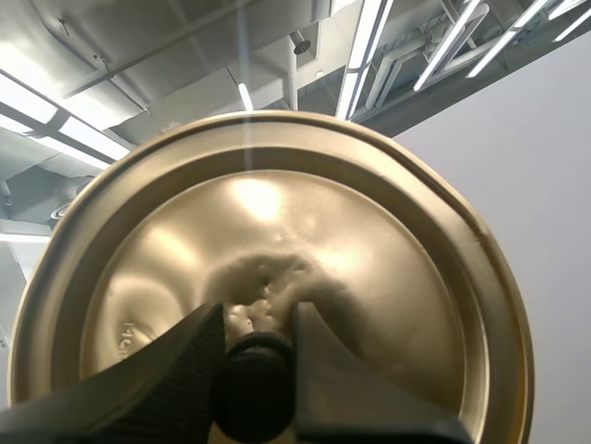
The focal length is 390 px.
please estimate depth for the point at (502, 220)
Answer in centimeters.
31.7 centimeters
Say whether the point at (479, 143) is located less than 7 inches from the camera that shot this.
no
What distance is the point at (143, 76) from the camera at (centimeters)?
48.9 centimeters
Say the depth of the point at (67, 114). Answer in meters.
0.456 meters
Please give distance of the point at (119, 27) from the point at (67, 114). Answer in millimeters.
118 millimeters
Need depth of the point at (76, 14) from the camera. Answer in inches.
15.9 inches
